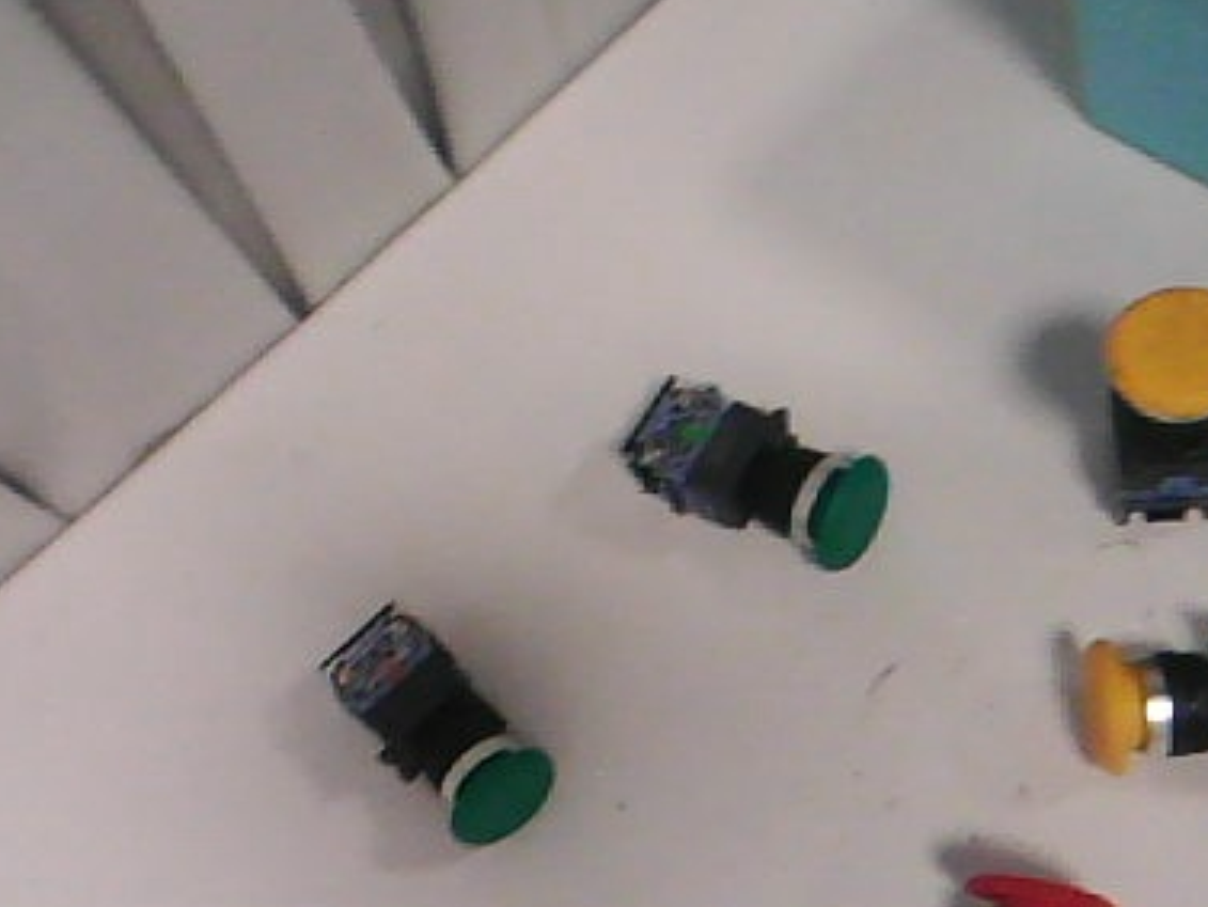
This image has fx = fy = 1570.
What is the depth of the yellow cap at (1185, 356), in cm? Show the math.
Actual size ≈ 3.6 cm
Opposite edges: (1185, 290), (1185, 421)
Apparent size = 421 − 290 = 131 px
Depth = focal length × actual size ÷ apparent size = 1570 × 3.6 ÷ 131 = 43.1 cm
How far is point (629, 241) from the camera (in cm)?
57.4
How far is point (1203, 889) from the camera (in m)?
0.437
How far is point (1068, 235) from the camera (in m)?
0.524
